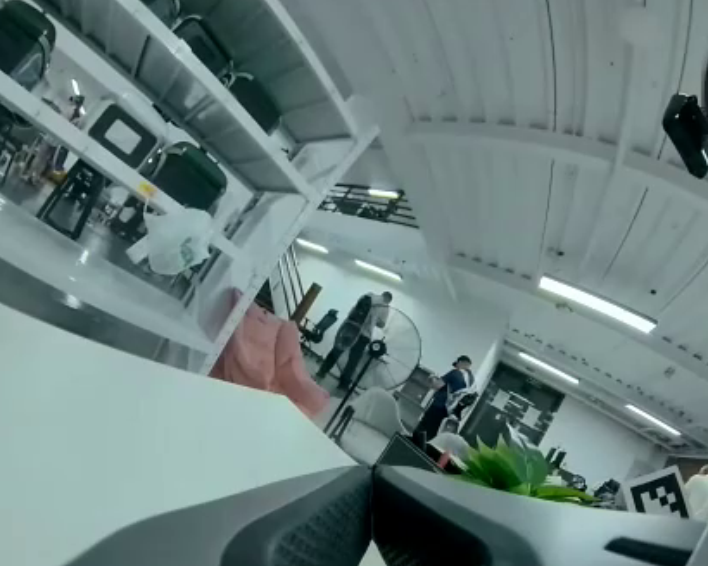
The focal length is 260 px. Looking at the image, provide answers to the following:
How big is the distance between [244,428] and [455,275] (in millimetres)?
4276

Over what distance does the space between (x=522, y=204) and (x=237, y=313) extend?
2624 millimetres

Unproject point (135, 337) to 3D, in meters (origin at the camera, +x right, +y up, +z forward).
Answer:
(-1.398, -0.284, 1.387)

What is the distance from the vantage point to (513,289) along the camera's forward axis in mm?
3235

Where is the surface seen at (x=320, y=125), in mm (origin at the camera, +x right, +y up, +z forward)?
(-193, 904, 1433)

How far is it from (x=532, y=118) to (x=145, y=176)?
2309 mm

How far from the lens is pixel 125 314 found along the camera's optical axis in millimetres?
834

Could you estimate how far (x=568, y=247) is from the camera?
2255mm

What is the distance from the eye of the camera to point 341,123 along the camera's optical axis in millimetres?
1335

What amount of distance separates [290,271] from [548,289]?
4.483m

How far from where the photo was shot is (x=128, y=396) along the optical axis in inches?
8.76

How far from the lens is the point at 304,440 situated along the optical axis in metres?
0.400

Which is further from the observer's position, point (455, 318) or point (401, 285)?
point (401, 285)

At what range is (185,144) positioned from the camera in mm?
958

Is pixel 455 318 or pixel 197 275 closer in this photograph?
pixel 197 275

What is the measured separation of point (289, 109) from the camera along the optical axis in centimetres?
144.0

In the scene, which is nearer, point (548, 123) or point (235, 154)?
point (235, 154)

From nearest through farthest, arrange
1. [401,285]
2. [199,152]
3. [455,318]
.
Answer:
[199,152], [455,318], [401,285]

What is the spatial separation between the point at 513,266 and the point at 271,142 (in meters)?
3.242

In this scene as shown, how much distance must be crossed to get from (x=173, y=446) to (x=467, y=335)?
4373mm

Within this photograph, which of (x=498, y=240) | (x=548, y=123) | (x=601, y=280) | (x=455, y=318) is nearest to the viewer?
(x=548, y=123)

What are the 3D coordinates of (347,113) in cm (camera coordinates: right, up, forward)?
(-3.7, 87.0, 126.8)

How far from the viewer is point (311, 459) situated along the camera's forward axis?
1.128 ft
